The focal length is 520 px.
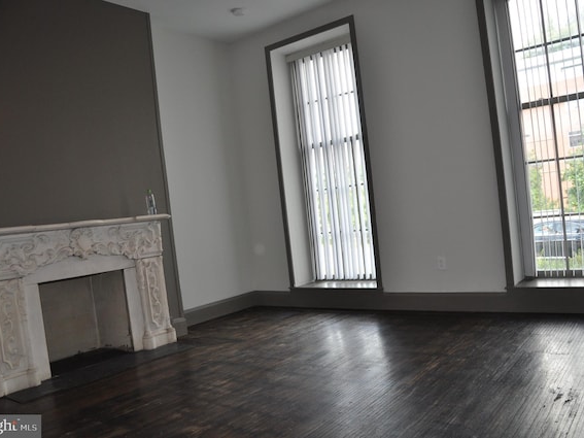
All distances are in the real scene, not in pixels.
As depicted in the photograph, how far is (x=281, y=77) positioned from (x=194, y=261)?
2.27 meters

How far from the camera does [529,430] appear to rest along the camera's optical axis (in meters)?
2.27

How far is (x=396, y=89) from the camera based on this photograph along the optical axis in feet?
16.3

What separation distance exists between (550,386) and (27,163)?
12.8ft

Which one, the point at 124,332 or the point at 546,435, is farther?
the point at 124,332

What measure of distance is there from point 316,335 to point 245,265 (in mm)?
1931

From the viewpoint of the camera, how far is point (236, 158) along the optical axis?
624 centimetres

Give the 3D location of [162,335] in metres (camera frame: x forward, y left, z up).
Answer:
(4.75, 1.17, -1.05)

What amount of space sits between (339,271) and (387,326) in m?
1.33

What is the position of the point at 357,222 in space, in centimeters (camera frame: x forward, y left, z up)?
(553, -70, -3)

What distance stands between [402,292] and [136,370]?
8.30 feet

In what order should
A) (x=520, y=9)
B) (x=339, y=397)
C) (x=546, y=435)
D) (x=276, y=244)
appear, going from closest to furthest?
(x=546, y=435) < (x=339, y=397) < (x=520, y=9) < (x=276, y=244)

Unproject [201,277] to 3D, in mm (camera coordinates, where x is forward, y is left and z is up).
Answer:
(5664, 976, -633)

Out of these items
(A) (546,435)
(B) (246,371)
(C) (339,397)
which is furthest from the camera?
(B) (246,371)

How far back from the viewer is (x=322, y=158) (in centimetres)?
578

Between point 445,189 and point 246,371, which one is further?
point 445,189

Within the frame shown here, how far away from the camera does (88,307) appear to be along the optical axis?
188 inches

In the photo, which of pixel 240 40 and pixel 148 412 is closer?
pixel 148 412

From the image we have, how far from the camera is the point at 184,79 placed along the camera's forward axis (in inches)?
225

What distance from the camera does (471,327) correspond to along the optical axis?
414 cm

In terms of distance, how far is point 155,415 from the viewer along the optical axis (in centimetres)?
303

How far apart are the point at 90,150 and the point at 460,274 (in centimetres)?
346

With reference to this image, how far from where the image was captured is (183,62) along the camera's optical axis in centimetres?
573
